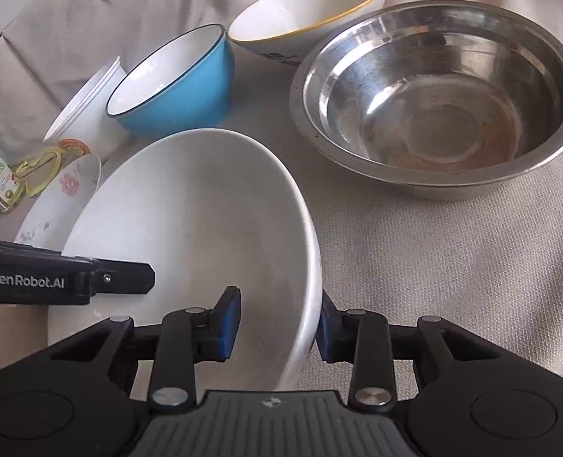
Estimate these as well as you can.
- is there a steel bowl here
(Y/N)
- Y
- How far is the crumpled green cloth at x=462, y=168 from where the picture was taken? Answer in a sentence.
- The camera can't see the crumpled green cloth from here.
- So how far away from us is pixel x=271, y=130 in this picture? Tell me briefly.
- Around 276 millimetres.
